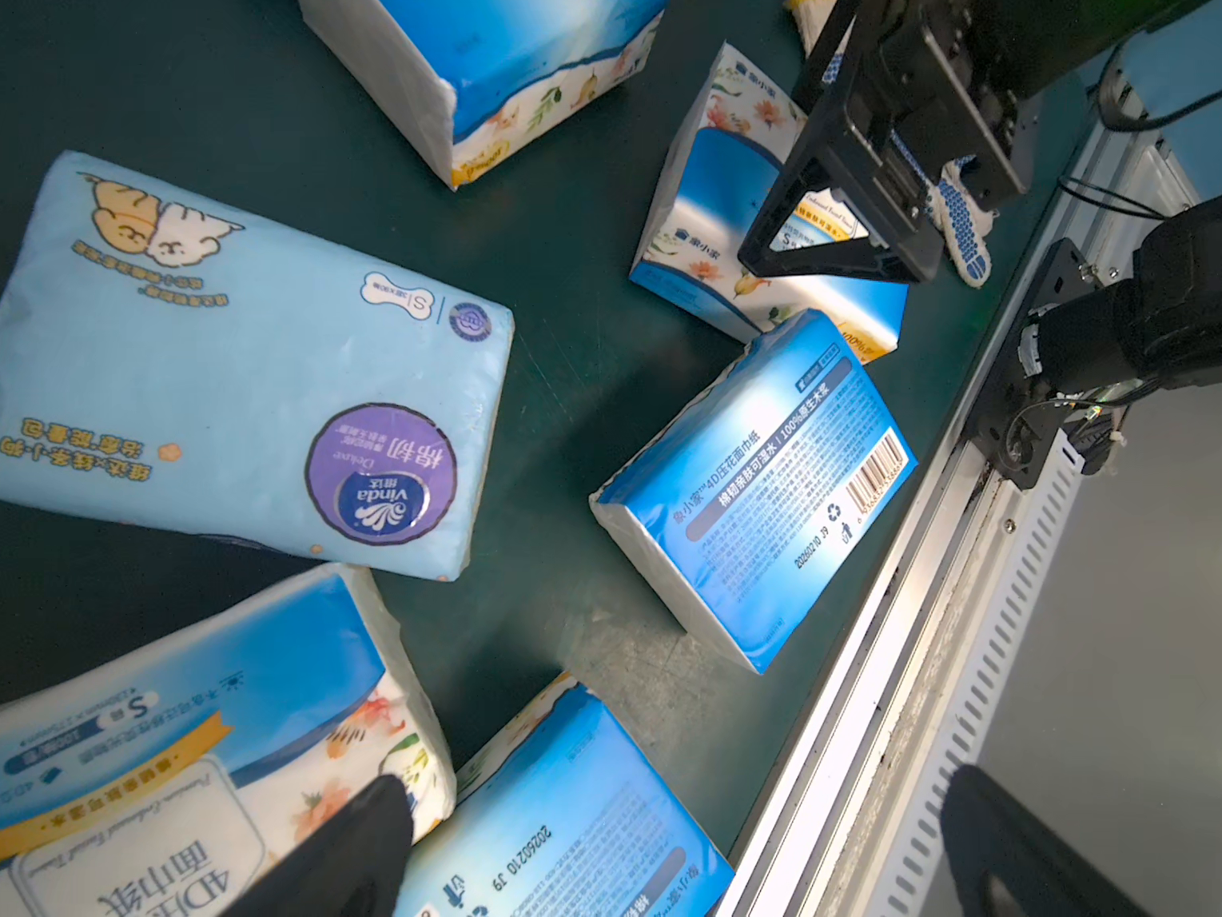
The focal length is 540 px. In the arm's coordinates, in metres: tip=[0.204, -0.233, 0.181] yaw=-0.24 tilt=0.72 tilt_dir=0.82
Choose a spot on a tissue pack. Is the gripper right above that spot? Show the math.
Tissue pack: at (222, 379)
Going straight down, the gripper lands at: (533, 631)
Offset right in the picture ≈ -0.105 m
Offset up in the picture ≈ 0.084 m
Picture right, in the arm's axes = (cos(yaw), sin(yaw)) = (cos(-0.24), sin(-0.24)) = (0.971, -0.238)
Picture up, in the arm's axes = (-sin(yaw), cos(yaw)) = (0.238, 0.971)
Move = offset right × picture right + offset up × picture up = -0.105 × (0.971, -0.238) + 0.084 × (0.238, 0.971) = (-0.082, 0.107) m
New position = tip + move = (0.204, -0.233) + (-0.082, 0.107) = (0.122, -0.126) m
Length of the move = √((-0.082)² + 0.107²) = 0.135 m
Lined up (within 0.02 m)? 0.135 ≥ 0.02, so no
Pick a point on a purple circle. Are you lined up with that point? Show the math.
Purple circle: at (382, 482)
Going straight down, the gripper lands at: (533, 631)
Offset right in the picture ≈ -0.060 m
Offset up in the picture ≈ 0.056 m
Picture right, in the arm's axes = (cos(yaw), sin(yaw)) = (cos(-0.24), sin(-0.24)) = (0.971, -0.238)
Picture up, in the arm's axes = (-sin(yaw), cos(yaw)) = (0.238, 0.971)
Move = offset right × picture right + offset up × picture up = -0.060 × (0.971, -0.238) + 0.056 × (0.238, 0.971) = (-0.045, 0.069) m
New position = tip + move = (0.204, -0.233) + (-0.045, 0.069) = (0.159, -0.164) m
Length of the move = √((-0.045)² + 0.069²) = 0.082 m
Lined up (within 0.02 m)? 0.082 ≥ 0.02, so no
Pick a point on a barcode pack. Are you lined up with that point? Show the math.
Barcode pack: at (739, 508)
Going straight down, the gripper lands at: (533, 631)
Offset right in the picture ≈ 0.071 m
Offset up in the picture ≈ 0.050 m
Picture right, in the arm's axes = (cos(yaw), sin(yaw)) = (cos(-0.24), sin(-0.24)) = (0.971, -0.238)
Picture up, in the arm's axes = (-sin(yaw), cos(yaw)) = (0.238, 0.971)
Move = offset right × picture right + offset up × picture up = 0.071 × (0.971, -0.238) + 0.050 × (0.238, 0.971) = (0.081, 0.032) m
New position = tip + move = (0.204, -0.233) + (0.081, 0.032) = (0.285, -0.201) m
Length of the move = √(0.081² + 0.032²) = 0.087 m
Lined up (within 0.02 m)? 0.087 ≥ 0.02, so no
